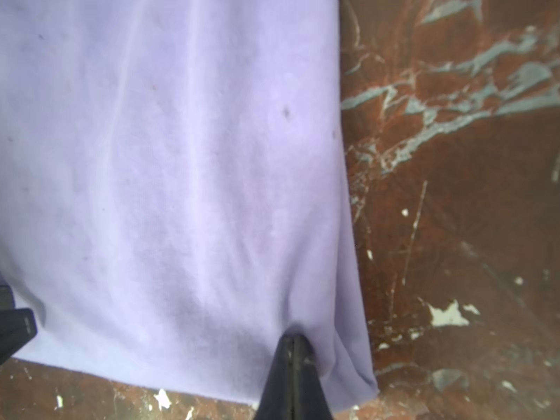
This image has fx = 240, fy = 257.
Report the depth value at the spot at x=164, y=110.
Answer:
9.0 cm
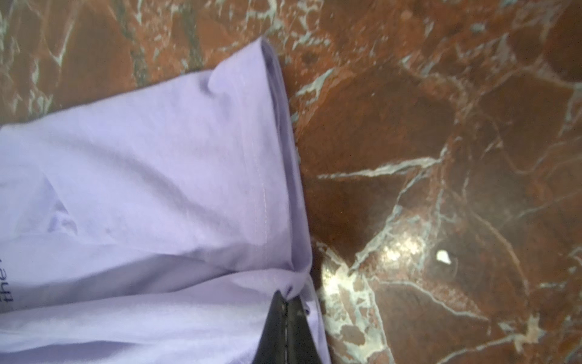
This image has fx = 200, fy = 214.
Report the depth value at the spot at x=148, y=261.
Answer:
13.8 cm
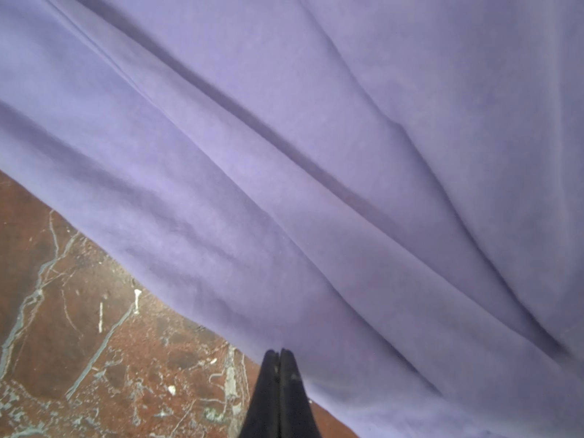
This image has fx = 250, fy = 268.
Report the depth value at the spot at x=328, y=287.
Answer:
11.3 cm
